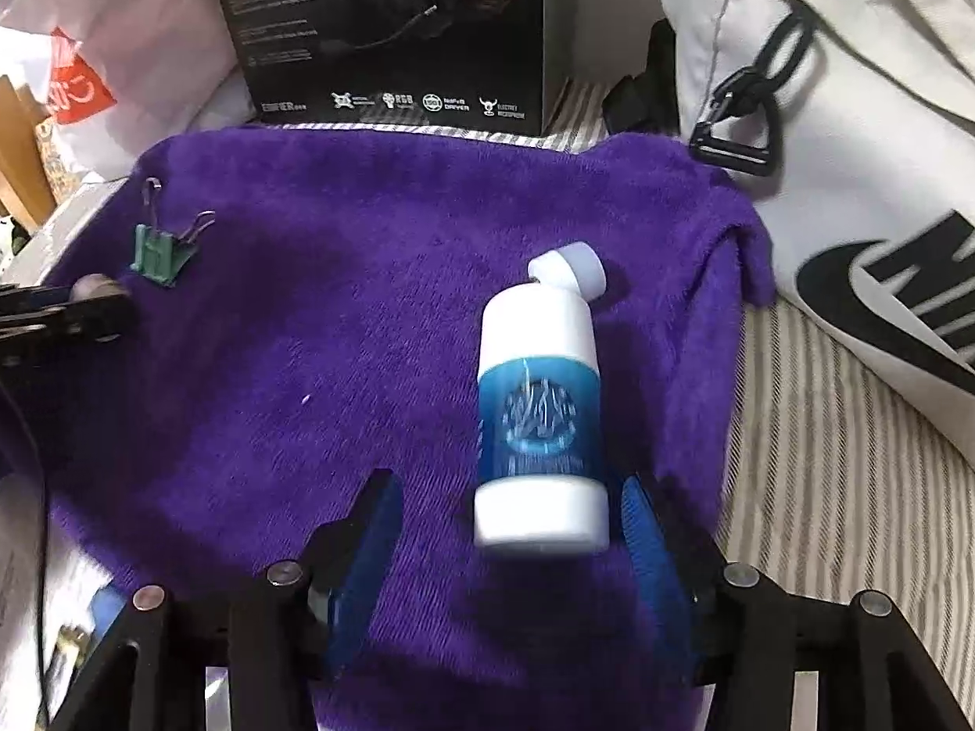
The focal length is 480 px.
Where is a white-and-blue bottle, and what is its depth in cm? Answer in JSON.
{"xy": [539, 441], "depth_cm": 11.7}
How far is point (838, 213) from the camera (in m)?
0.129
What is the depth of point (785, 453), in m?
0.152
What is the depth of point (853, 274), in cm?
13.7
